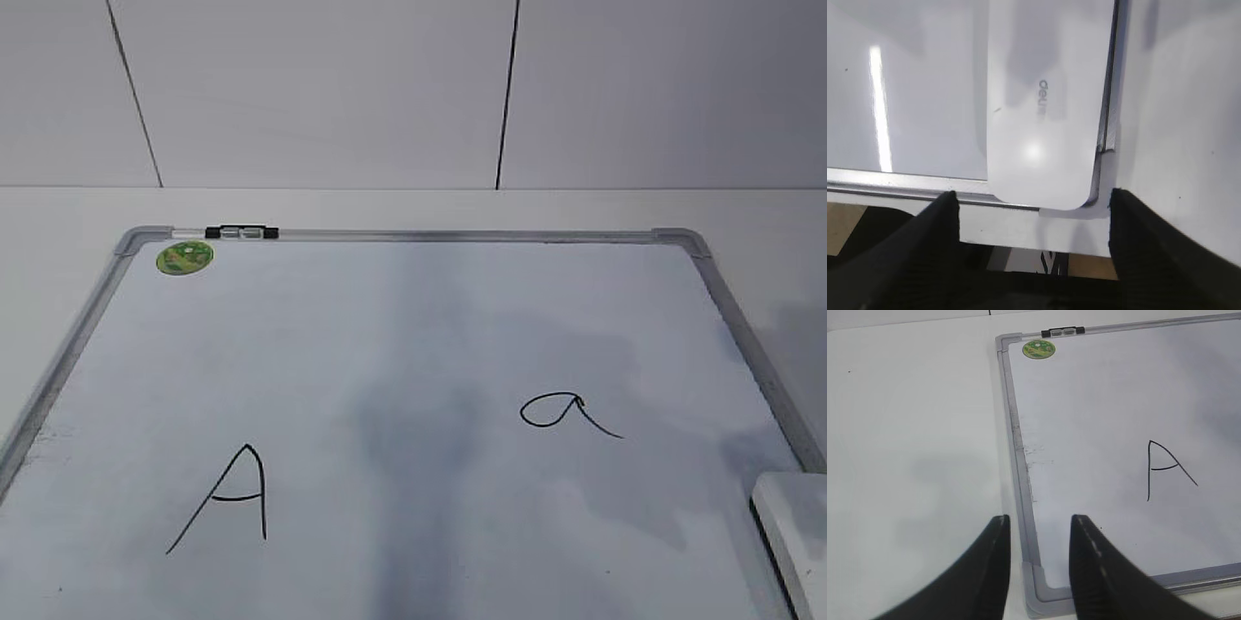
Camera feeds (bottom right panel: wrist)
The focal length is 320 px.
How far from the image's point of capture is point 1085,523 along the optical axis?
109 mm

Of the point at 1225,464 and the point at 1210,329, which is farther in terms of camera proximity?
the point at 1210,329

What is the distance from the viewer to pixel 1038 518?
0.34m

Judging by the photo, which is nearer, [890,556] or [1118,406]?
[890,556]

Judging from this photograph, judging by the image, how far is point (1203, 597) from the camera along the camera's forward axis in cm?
29.1

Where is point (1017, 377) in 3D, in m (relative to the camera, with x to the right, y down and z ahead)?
(-0.025, -0.117, 0.483)

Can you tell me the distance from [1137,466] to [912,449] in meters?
0.28

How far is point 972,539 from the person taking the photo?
0.33 meters

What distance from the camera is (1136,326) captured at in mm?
562

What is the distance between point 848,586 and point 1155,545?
0.974 feet

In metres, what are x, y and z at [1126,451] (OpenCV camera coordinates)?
(0.112, -0.004, 0.389)

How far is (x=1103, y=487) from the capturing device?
1.172 feet

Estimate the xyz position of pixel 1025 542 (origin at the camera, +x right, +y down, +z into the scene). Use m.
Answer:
(-0.008, 0.088, 0.320)

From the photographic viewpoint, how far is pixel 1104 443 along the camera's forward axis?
39.8 centimetres

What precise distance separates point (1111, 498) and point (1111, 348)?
28.4cm

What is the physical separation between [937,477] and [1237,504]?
333mm

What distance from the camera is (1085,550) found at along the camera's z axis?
91 millimetres

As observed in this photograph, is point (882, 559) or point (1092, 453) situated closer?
point (882, 559)

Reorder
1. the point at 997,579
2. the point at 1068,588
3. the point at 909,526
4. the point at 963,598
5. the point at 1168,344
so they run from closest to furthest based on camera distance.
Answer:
the point at 963,598 → the point at 997,579 → the point at 1068,588 → the point at 909,526 → the point at 1168,344

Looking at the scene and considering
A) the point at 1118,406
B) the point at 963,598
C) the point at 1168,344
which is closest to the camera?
the point at 963,598

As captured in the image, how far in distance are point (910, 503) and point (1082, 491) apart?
0.19 metres

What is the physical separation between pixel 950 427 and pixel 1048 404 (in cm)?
13.7

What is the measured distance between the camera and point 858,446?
0.41m
